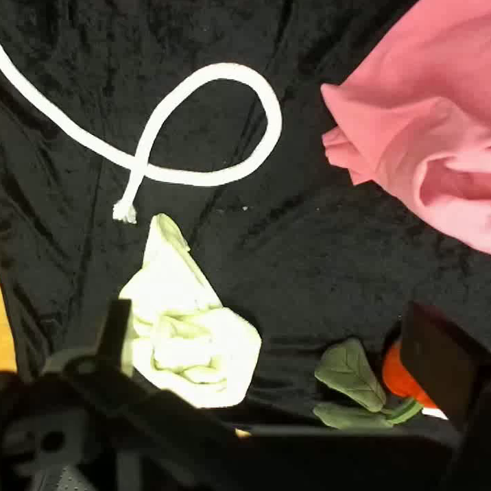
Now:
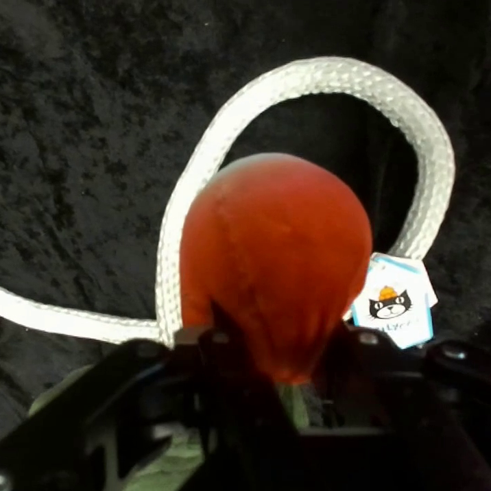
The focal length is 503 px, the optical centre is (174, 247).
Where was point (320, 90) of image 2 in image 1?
[240, 79]
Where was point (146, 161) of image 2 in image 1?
[156, 80]
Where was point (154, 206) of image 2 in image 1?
[152, 103]
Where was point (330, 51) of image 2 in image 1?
[251, 64]
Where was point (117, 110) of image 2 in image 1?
[152, 51]
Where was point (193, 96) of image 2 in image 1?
[188, 59]
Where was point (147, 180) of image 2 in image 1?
[153, 89]
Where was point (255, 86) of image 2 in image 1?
[213, 68]
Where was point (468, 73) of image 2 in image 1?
[300, 97]
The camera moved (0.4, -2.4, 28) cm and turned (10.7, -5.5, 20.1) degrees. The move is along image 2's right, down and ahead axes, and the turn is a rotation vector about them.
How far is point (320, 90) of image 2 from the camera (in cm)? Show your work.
Match in image 1: (240, 79)
Lens distortion: small
With the camera's turn undone = (240, 79) rotated by (-10.7, 5.5, -20.1) degrees = (241, 155)
Shift in x = 241 - 320 = -79 px
Pixels from centre = 241 - 174 = 67 px
Depth = (focal length × move right - pixels from centre × move ahead) / shift = (503 × 0.4 - 67 × 28) / (-79) = (201.2 - 1876) / (-79) = -1674.8 / (-79) = 21.2 cm
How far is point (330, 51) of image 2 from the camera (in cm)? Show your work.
Match in image 1: (251, 64)
Lens distortion: small
With the camera's turn undone = (251, 64) rotated by (-10.7, 5.5, -20.1) degrees = (245, 139)
Shift in y = 139 - 51 = 88 px
Pixels from centre = 139 - 247 = -108 px
Depth = (focal length × move down - pixels from centre × move ahead) / shift = (503 × (-2.4) - (-108) × 28) / 88 = (-1207.2 - (-3024)) / 88 = 1816.8 / 88 = 20.6 cm
